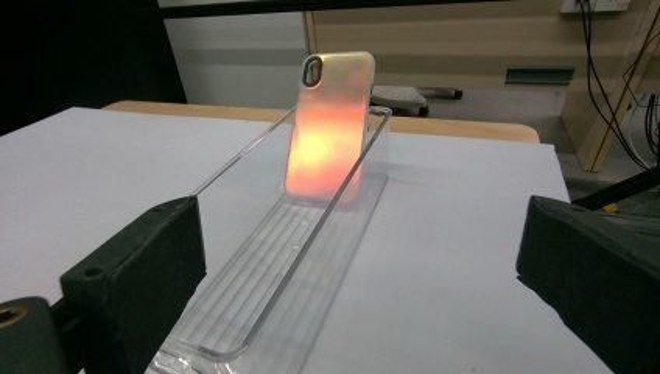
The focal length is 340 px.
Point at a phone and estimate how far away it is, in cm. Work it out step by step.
Position in the image: (329, 134)
Endpoints: (319, 198), (340, 53)
Size in the image = sqrt((340 - 319)^2 + (198 - 53)^2) = 147 px
True size: about 14.1 cm
Depth = focal length * true size / size in the image = 340 * 14.1 / 147 = 32.6 cm
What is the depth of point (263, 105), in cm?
171.8
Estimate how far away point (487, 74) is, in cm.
129.2
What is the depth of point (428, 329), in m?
0.208
